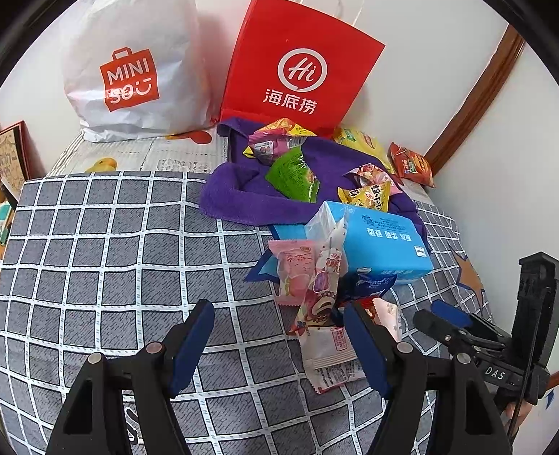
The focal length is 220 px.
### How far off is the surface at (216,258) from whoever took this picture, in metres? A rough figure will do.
Around 0.21 metres.

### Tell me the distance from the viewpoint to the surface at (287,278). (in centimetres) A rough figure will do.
About 21 centimetres from the camera.

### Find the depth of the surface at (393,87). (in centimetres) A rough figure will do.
The depth is 44 centimetres.

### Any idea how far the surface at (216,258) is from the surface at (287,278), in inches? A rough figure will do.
Estimated: 3 inches.

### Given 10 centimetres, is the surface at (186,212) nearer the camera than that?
nope

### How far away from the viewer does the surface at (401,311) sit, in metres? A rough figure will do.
Roughly 0.25 metres.

